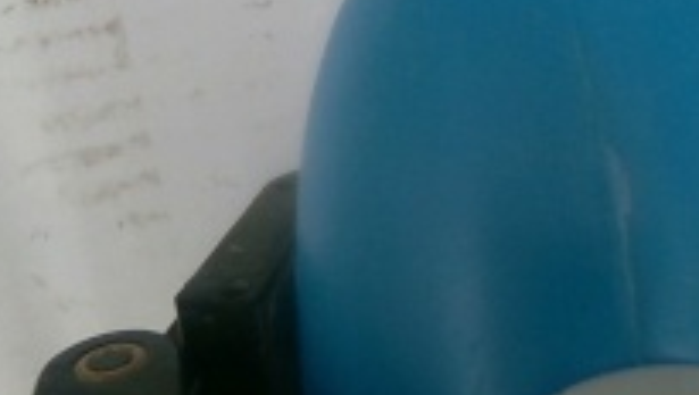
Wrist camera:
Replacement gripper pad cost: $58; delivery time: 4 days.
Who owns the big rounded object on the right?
Can't tell from the photo.
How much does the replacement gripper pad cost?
The replacement gripper pad costs $58.
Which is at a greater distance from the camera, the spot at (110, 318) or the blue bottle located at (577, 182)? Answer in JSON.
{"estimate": "spot at (110, 318)"}
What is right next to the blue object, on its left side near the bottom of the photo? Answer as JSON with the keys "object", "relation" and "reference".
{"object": "dark angular part", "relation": "next to", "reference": "blue object"}
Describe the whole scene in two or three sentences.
A large, smooth, rounded blue object with a faint vertical seam fills the right side of the view. A dark, angular part, probably from the gripper, is beside it at the lower left, and part of a pale gray rounded shape shows at the bottom right. The background is whitish with faint brownish smudges.
